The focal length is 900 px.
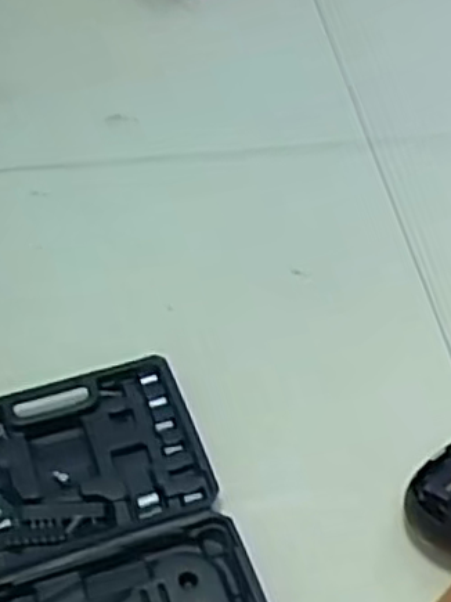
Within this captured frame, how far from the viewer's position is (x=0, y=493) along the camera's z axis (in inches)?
33.28

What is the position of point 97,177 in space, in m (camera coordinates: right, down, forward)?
(-0.159, -0.151, 1.177)

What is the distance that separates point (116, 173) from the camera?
1.187 m

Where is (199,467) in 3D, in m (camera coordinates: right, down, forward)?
(-0.024, 0.162, 0.860)

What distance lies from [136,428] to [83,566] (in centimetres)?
15.2

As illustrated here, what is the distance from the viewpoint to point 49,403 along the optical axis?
2.953 feet

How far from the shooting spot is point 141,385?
914mm

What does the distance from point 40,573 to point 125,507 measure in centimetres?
9.8

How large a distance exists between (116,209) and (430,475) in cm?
55.0

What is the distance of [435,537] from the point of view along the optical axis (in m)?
0.778

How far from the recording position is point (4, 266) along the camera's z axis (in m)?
1.109

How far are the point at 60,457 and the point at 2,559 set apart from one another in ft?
0.389

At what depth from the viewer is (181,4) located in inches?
61.87

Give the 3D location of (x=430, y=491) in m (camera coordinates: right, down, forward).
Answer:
(0.194, 0.181, 0.826)

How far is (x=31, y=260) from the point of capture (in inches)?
44.35

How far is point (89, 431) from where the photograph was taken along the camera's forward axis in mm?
892

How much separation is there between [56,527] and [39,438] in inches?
4.01
